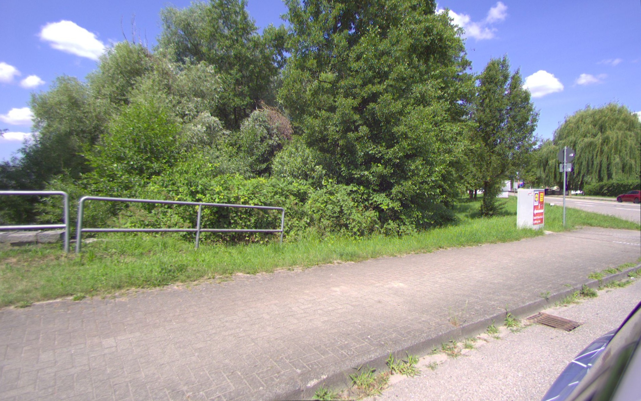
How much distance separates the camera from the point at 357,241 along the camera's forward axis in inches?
327

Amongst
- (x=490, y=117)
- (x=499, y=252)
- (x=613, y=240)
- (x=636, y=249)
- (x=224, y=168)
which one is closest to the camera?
(x=499, y=252)

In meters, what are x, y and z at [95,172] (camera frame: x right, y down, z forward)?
(-7.79, -0.81, 11.73)

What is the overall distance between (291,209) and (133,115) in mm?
7391

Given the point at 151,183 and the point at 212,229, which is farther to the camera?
the point at 151,183

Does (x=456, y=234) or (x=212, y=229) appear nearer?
(x=212, y=229)

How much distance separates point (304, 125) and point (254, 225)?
451cm

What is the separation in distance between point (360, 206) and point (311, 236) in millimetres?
3231

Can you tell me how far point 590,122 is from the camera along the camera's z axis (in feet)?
195

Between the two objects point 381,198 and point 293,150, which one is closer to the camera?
point 381,198

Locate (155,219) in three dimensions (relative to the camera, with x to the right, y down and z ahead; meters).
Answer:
(-3.67, 0.49, 7.54)

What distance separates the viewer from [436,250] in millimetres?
7479

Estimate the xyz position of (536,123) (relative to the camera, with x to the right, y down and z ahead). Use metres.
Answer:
(13.22, -4.20, 19.89)

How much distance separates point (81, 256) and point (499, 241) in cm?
941

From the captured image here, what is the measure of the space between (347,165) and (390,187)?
193 cm

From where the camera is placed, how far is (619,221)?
15.3m

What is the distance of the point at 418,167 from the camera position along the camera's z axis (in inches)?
447

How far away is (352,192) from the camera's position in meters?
11.9

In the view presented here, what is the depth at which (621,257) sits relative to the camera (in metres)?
7.44

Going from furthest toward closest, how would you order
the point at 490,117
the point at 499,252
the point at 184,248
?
the point at 490,117 > the point at 499,252 > the point at 184,248

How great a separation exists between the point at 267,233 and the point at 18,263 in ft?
17.0

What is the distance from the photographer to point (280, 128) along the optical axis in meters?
27.1

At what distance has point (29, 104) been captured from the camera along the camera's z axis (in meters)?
26.7
